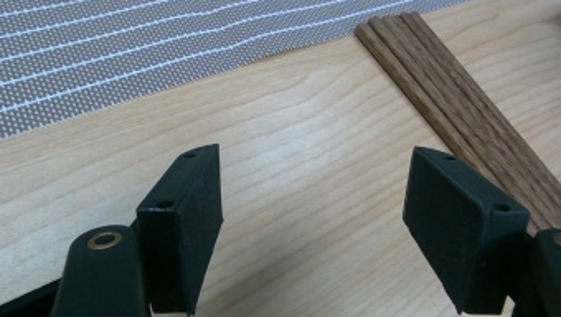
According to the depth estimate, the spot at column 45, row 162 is 13cm from the camera.
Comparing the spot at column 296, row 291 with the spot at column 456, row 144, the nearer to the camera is the spot at column 296, row 291.
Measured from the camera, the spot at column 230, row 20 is 18cm away.
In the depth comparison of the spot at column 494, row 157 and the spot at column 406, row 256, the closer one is the spot at column 406, row 256.
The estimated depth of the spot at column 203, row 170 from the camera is 9cm.
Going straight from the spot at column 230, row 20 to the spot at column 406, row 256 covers 14cm.
